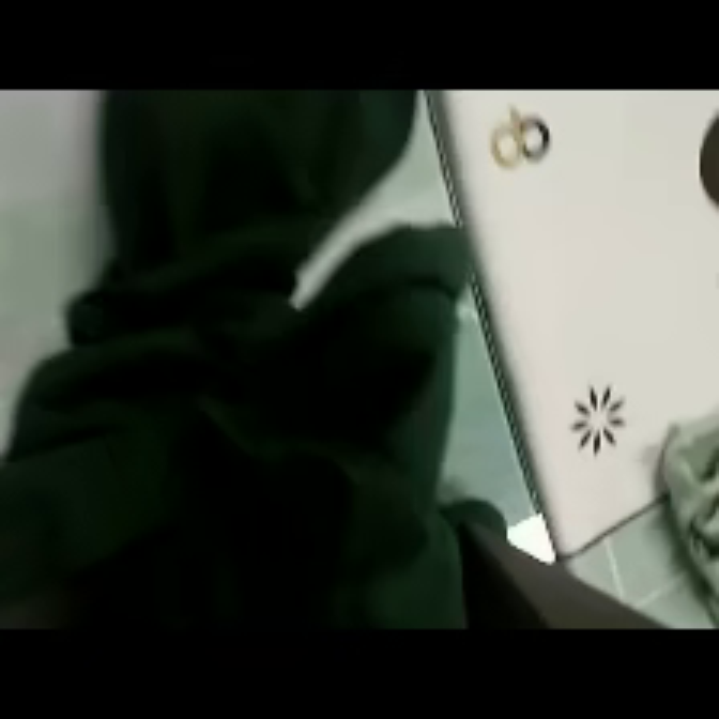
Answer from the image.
> How far is it from the spot at (653, 345) over to the spot at (78, 171)? I need it in centimeters. Round it. Write numbers in words.
Thirty centimetres.
> Tell me which of the spot at (78, 171) and the spot at (653, 345) sits nearer to the lens.
The spot at (78, 171).
> When you look at this picture and think about how far things are from the camera, which would you say is nearer, the spot at (69, 223) or the spot at (621, 322)?
The spot at (69, 223).
> Depth estimate for the spot at (531, 322), please. I need it in centimeters. Round it. Write numbers in words.
Thirty-five centimetres.
> How far back from the lens is the spot at (40, 287)? I need it in centimeters. Round it. Write numbers in words.
Twenty-six centimetres.
> What distance separates the spot at (40, 287) from the spot at (531, 322)? I need it in centimeters. Round it. Write numbers in words.
Twenty-two centimetres.
> I want to know how far the spot at (62, 171) is from the camera. I need it in centimeters. Round it. Write numbers in words.
Twenty-six centimetres.
